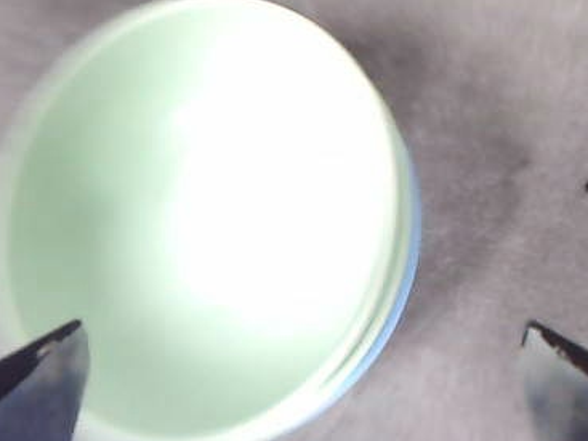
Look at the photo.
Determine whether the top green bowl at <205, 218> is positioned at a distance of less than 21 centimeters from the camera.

no

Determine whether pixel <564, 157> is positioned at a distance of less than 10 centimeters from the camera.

no

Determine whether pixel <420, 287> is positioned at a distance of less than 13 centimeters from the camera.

no

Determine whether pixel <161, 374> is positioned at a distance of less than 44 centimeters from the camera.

yes

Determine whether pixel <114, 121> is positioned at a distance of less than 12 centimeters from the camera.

no

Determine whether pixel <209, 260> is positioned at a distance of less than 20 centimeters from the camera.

no

